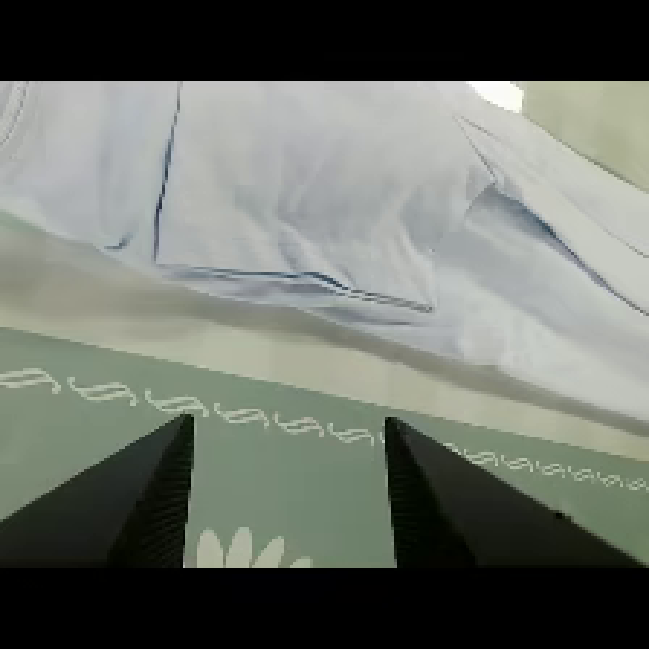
Question: What's the depth to pixel (644,128)?
Options: 63 inches | 36 inches | 21 inches
Answer: 21 inches

Question: How much more depth does pixel (528,305) have than pixel (409,140)?
Options: 4 inches | 3 inches
Answer: 3 inches

Question: Compute the depth of pixel (360,389) in camera coordinates.
Options: 15 inches | 30 inches | 60 inches
Answer: 15 inches

Question: Next, the distance between pixel (305,418) and pixel (644,128).
Options: 7 inches | 15 inches | 3 inches
Answer: 15 inches

Question: Checking: how far is pixel (88,409) from my camera right now?
Options: 17 inches | 8 inches | 12 inches | 25 inches
Answer: 12 inches

Question: How far is pixel (638,305) from me, looking through this camera?
Options: 67 inches | 20 inches | 11 inches | 37 inches
Answer: 20 inches

Question: What depth does the camera see pixel (305,418) at?
Options: 27 inches | 14 inches
Answer: 14 inches

